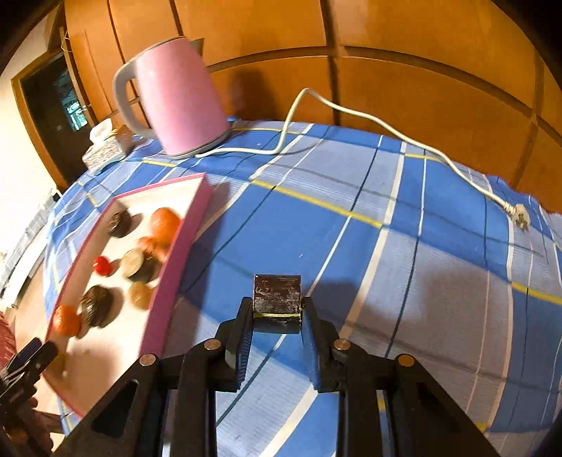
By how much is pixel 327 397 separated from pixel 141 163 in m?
0.542

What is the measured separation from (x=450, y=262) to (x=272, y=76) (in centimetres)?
42.7

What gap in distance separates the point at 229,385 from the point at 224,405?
0.085m

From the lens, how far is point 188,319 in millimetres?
161

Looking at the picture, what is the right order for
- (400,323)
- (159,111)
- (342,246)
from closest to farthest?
(400,323) → (342,246) → (159,111)

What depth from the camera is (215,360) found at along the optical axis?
0.227 ft

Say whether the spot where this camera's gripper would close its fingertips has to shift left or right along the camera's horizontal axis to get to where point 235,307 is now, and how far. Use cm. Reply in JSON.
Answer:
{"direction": "left", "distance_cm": 3.3}

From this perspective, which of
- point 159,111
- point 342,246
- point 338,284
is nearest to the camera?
point 338,284

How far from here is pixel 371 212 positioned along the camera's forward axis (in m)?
0.207

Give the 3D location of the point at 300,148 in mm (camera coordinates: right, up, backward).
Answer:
(37, 147, -303)

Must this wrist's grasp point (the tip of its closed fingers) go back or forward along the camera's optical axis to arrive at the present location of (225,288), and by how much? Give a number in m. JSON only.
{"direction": "forward", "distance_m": 0.047}

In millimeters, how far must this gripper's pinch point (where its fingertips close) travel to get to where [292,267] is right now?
58

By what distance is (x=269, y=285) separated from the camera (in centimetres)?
11.3

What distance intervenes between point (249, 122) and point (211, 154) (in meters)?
0.132

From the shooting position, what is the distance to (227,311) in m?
0.163

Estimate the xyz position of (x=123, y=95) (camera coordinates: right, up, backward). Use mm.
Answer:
(-286, 281, -251)

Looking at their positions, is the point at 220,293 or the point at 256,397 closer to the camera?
the point at 256,397

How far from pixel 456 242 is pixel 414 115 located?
23.3 centimetres

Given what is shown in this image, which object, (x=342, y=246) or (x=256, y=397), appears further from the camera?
(x=342, y=246)

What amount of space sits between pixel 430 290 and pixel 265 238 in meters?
0.158

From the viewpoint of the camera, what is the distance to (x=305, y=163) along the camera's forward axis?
0.272m

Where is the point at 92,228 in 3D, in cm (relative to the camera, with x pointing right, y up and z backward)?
(-26.6, 2.5, -22.9)

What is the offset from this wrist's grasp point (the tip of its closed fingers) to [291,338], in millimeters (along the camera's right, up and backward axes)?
(10, -30, -15)

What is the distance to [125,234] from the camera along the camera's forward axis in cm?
24.4

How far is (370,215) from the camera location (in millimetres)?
205

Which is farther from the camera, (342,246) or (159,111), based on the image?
(159,111)

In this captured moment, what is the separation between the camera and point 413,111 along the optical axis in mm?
250
